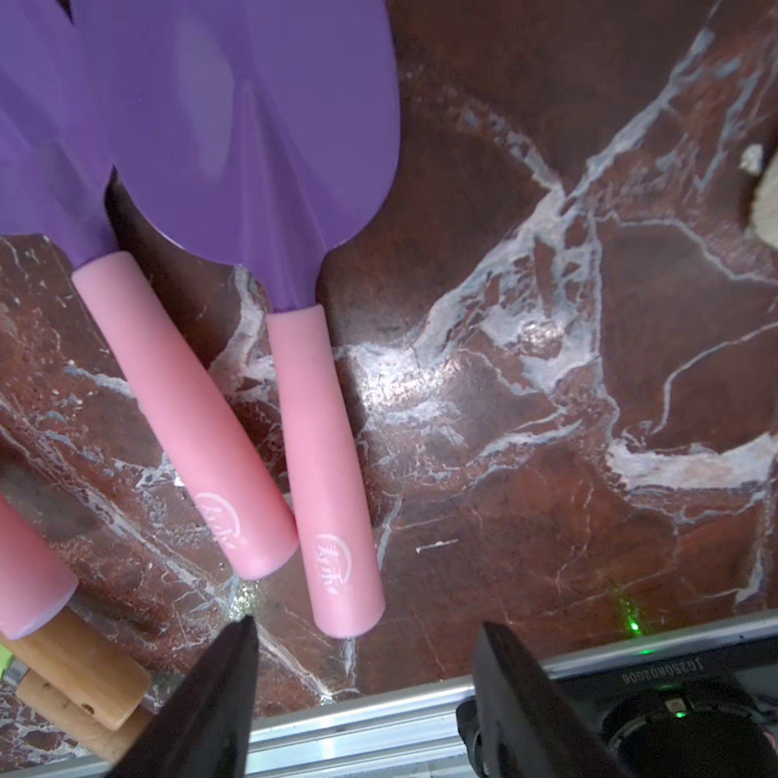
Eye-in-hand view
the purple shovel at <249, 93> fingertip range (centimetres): 12.4
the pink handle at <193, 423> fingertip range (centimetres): 7.7
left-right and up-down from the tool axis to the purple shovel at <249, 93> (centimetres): left by 2.9; up by 10.1
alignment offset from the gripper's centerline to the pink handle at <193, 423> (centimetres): left by 5.3; up by 2.0
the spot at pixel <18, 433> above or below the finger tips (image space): above
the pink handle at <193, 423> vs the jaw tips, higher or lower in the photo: higher
